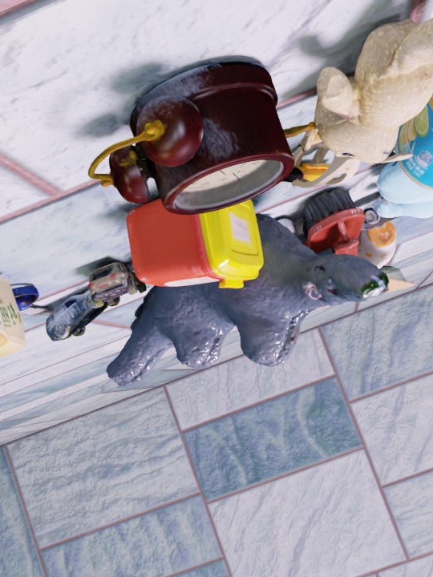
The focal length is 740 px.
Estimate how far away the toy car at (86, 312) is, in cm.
77.1
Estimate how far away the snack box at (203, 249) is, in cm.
56.2
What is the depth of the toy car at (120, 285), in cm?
70.5
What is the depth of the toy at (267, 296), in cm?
66.7
